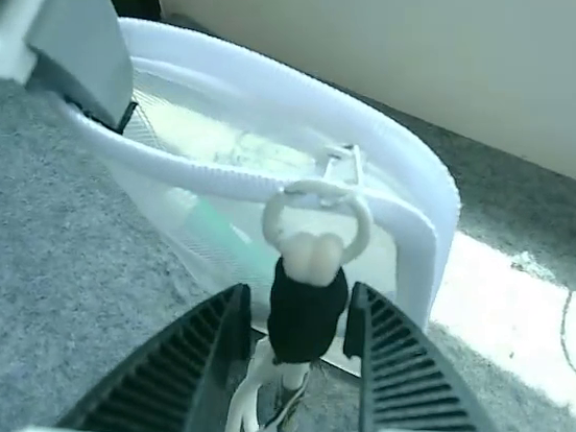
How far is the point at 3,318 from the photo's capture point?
311 mm

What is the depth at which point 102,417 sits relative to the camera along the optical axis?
7.9cm

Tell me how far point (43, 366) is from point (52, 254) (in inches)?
3.80

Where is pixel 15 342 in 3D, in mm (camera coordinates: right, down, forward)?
(-173, 80, 298)

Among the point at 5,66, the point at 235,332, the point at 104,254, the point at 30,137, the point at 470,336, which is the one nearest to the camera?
the point at 5,66

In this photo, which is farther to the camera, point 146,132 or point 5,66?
point 146,132

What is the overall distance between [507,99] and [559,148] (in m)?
0.06

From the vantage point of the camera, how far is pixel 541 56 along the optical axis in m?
0.39

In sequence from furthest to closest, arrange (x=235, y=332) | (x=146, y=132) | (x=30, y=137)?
1. (x=30, y=137)
2. (x=146, y=132)
3. (x=235, y=332)

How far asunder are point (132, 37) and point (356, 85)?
1.389ft

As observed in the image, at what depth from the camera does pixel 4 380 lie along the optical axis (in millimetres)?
280

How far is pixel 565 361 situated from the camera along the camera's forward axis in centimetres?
29.2

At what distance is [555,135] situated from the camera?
41.3 cm

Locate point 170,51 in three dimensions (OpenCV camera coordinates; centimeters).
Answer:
(-3.4, -4.8, 13.6)

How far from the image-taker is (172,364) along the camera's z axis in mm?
95

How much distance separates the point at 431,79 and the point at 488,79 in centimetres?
5.7

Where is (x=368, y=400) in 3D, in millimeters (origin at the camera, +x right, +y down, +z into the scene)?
(15, 33, 86)

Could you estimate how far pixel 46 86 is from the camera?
120 millimetres

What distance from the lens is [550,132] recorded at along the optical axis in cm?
41.5

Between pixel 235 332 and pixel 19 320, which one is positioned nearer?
pixel 235 332

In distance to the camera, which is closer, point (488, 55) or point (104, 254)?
point (104, 254)

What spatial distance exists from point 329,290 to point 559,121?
1.235 ft

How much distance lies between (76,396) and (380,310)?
22.8 cm
